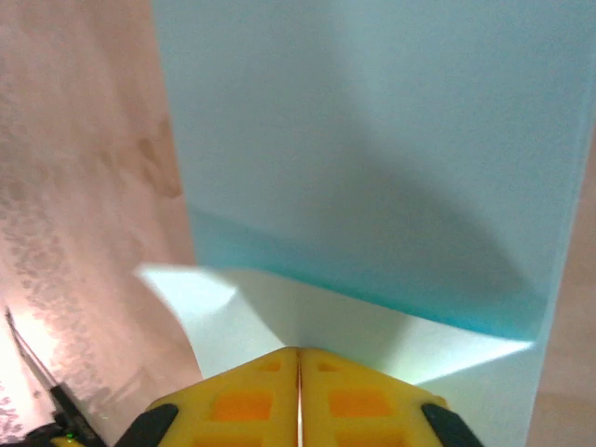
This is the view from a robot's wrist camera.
**Question:** Let me check the distance from the point at 292,361 to the point at 97,93. I need it in inches.
**Answer:** 4.9 inches

**Question:** Depth of the point at 292,361 from the viewer in inches?
**Answer:** 3.2 inches

**Question:** Find the real distance, not the image one, between the point at 395,245 and the point at 294,219. I need it in inches.
**Answer:** 1.1 inches

**Question:** whether the point at 75,182 is farther from the viewer than the point at 395,245
**Answer:** Yes

**Question:** Which would the camera see as farther away: the point at 41,263 or the point at 436,287?
**Answer:** The point at 41,263

**Question:** Which is the closer of the two, the point at 294,219 or the point at 97,93?
**Answer:** The point at 294,219

**Question:** How far from the point at 436,287 is the point at 41,263 in inches?
**Answer:** 12.8 inches

